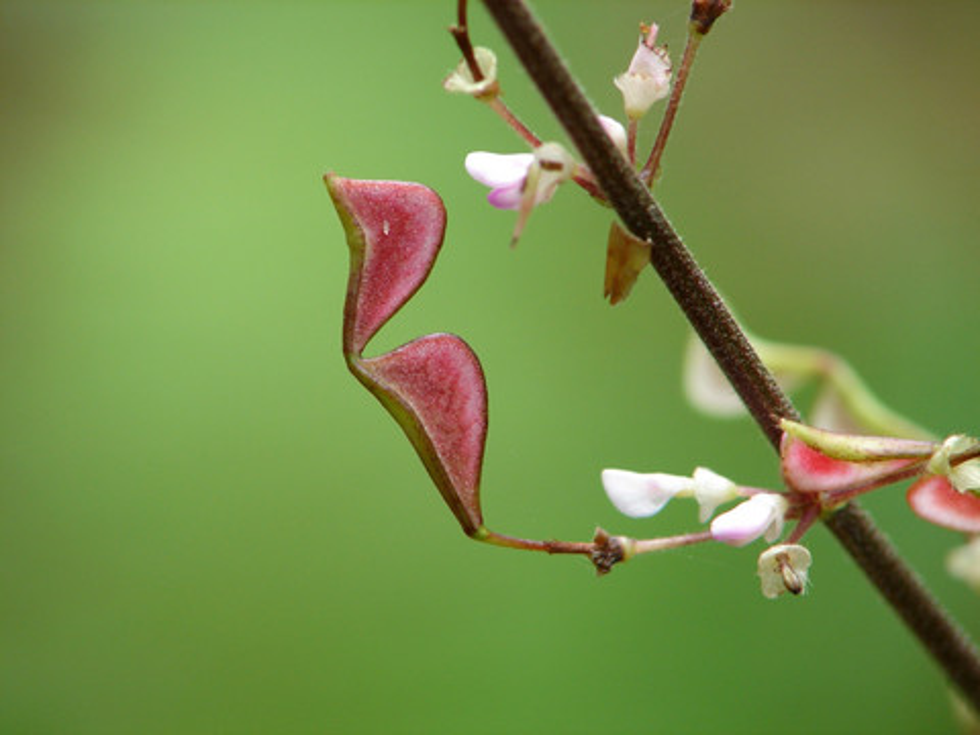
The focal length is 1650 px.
The flower bud at (644, 76) appears at a camera distance of 2.6 inches.
The range from the camera to the maroon seed pod segment at (427, 362) is 2.6 inches.
Seen from the camera, point (433, 409) lies at a depth of 2.6 inches.
Along the camera's viewing axis, the white flower at stem base at (666, 488) is 2.6 inches out.
